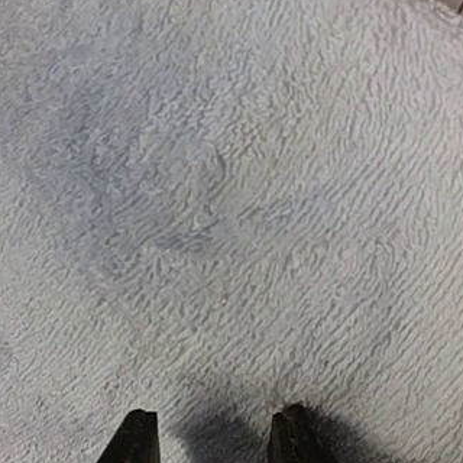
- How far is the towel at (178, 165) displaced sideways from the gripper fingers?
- Left by 0.007 m.
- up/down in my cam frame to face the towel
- Up.
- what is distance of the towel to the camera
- Around 0.105 m.
